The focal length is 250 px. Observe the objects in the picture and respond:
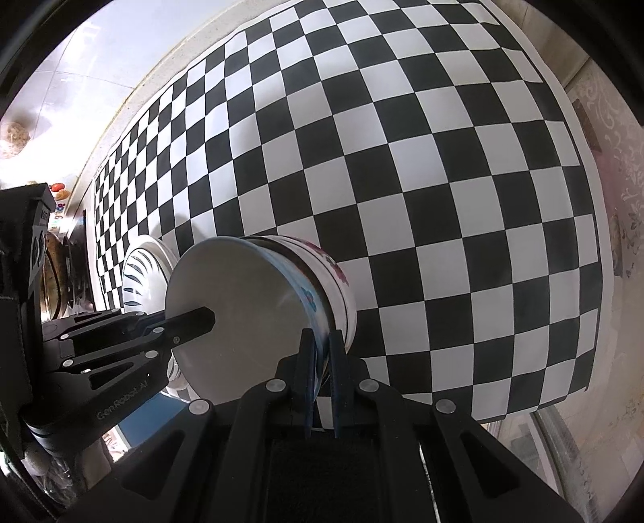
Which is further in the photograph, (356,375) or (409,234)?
(409,234)

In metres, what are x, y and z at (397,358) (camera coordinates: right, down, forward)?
(0.067, 0.078, 0.208)

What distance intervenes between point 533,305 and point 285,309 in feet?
0.686

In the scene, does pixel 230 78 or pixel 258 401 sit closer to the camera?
pixel 258 401

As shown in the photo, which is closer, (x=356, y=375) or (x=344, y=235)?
(x=356, y=375)

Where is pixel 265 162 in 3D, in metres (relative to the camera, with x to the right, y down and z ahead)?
(-0.058, -0.110, 0.226)

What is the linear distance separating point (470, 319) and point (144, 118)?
22.21 inches

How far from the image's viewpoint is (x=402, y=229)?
0.193 meters

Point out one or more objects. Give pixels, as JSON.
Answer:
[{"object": "outer bowl", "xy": [334, 274]}]

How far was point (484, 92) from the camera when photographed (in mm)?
141

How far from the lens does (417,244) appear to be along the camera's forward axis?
19.0cm

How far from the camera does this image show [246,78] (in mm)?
217

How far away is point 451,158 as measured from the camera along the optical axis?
0.550 ft

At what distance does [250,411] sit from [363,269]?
0.528ft

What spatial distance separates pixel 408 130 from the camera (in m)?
0.176

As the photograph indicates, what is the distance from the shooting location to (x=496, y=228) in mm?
163

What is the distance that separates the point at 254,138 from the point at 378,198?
145 mm

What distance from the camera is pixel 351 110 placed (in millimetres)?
189
